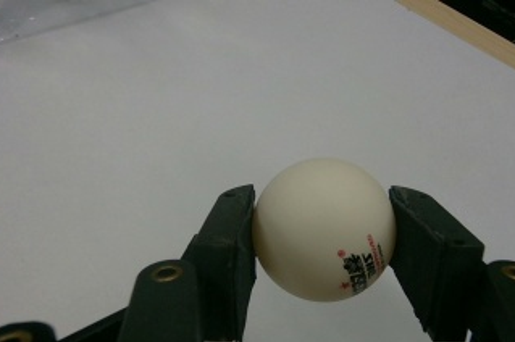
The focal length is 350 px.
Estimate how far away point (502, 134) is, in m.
0.274
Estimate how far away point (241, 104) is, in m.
0.256
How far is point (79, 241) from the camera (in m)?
0.183
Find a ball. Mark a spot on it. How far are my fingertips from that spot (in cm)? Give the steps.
Where the fingertips would meet: pixel (321, 213), depth ≈ 11.2 cm
Ball: pixel (323, 228), depth ≈ 8.0 cm
Forward = object depth − fingertip depth = 8.0 − 11.2 = -3.2 cm
Right of the fingertips ≈ -0.2 cm
Down from the fingertips ≈ 0.1 cm
Straight-line distance = √(forward² + right² + down²) = √((-3.2)² + (-0.2)² + 0.1²) = 3.2 cm
